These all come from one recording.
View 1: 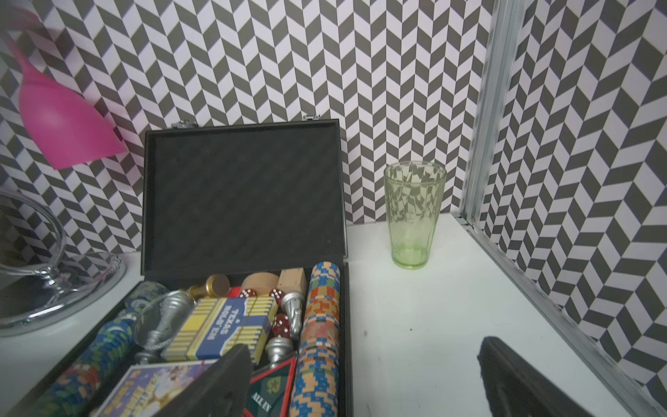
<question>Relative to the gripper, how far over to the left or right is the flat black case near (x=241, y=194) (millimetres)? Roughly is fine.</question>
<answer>left 154 millimeters</answer>
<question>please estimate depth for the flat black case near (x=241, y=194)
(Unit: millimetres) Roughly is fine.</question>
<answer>351 millimeters</answer>
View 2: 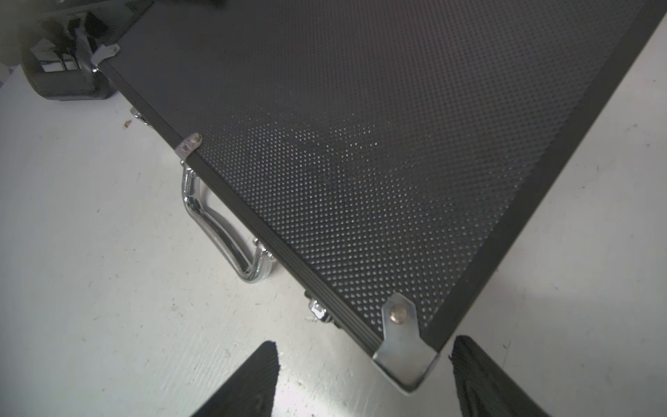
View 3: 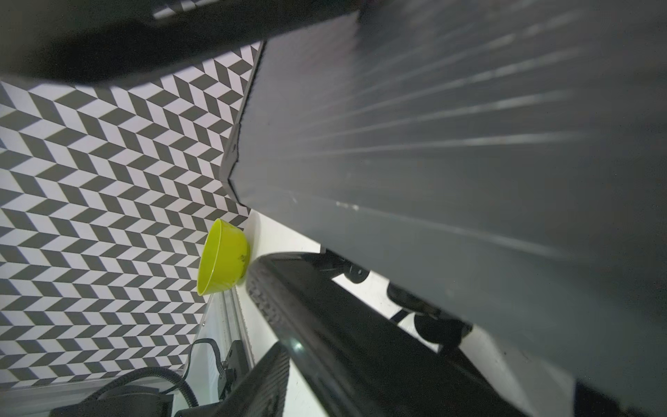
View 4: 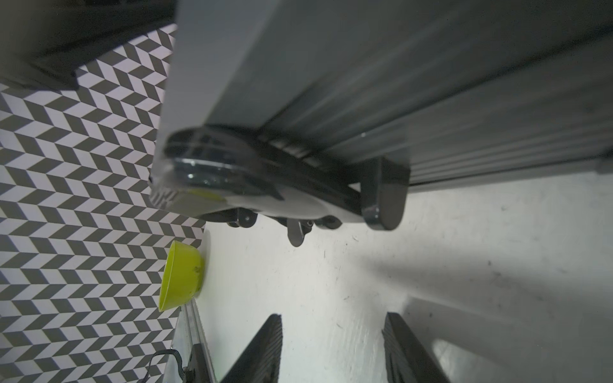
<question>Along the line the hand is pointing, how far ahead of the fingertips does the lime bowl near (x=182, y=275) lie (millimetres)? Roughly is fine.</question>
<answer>202 millimeters</answer>
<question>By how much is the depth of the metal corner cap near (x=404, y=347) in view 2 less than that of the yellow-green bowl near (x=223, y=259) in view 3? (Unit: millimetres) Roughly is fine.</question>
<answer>256 millimeters</answer>
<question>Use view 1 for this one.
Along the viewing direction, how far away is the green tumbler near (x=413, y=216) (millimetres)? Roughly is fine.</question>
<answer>314 millimeters</answer>
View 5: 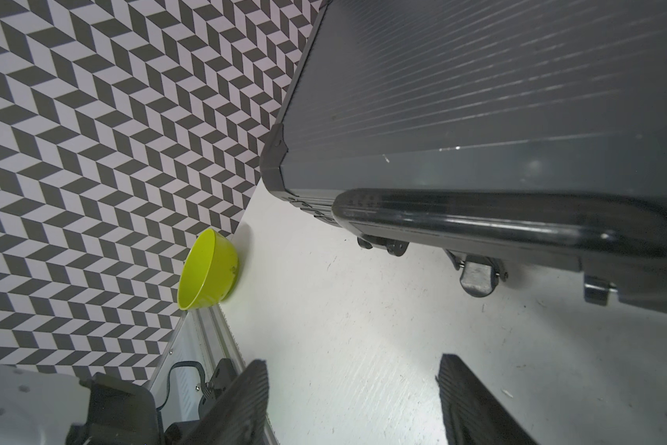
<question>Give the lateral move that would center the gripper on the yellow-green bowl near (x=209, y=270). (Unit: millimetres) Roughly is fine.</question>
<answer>left 162 millimeters</answer>
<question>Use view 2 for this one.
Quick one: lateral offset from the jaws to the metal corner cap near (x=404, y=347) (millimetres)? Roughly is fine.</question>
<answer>right 18 millimeters</answer>
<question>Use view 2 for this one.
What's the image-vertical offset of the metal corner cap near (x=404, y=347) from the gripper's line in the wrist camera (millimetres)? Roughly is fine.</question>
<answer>up 13 millimeters</answer>
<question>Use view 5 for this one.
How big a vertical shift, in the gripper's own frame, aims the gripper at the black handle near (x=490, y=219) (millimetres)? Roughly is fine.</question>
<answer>up 51 millimeters</answer>
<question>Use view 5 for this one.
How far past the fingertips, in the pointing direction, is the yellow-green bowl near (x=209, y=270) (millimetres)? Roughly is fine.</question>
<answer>225 millimeters</answer>
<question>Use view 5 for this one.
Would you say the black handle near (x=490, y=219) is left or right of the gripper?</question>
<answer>right</answer>
